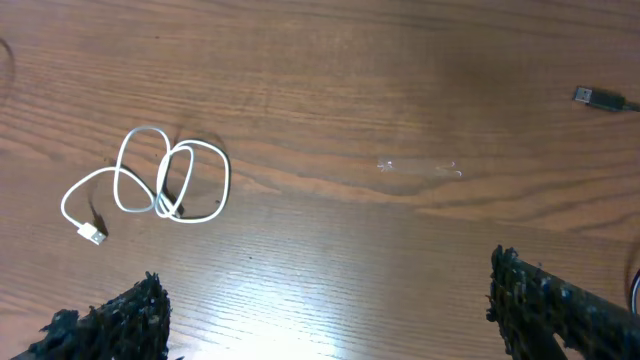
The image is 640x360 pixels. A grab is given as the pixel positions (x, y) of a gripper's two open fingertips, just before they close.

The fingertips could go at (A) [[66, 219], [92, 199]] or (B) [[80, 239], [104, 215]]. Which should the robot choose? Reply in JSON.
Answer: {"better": "B", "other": "misses"}

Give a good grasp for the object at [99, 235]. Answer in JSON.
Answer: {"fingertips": [[86, 242], [106, 221]]}

